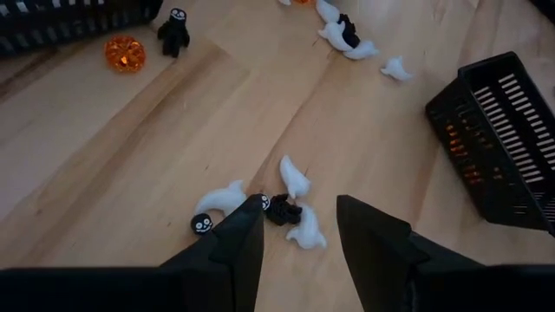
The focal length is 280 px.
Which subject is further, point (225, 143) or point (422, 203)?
point (422, 203)

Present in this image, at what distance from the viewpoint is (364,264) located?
8.0cm

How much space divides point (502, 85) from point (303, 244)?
0.905 ft

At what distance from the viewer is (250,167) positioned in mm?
194

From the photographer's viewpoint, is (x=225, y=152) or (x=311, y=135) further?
(x=311, y=135)

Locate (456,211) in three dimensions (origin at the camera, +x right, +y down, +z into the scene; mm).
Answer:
(167, 49, 263)

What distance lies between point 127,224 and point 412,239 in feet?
0.48

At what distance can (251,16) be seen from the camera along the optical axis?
0.24 m

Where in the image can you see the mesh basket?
[499,130]

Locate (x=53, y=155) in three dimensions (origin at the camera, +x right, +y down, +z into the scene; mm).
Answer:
(-123, -2, 151)

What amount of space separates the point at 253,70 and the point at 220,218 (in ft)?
0.38

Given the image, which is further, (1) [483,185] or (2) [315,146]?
(1) [483,185]

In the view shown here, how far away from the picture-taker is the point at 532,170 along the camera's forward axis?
0.28 meters

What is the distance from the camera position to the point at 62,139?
15.5cm

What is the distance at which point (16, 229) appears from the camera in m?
0.14

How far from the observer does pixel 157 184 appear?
168mm

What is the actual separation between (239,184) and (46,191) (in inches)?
4.08

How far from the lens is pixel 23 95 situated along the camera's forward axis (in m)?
0.15
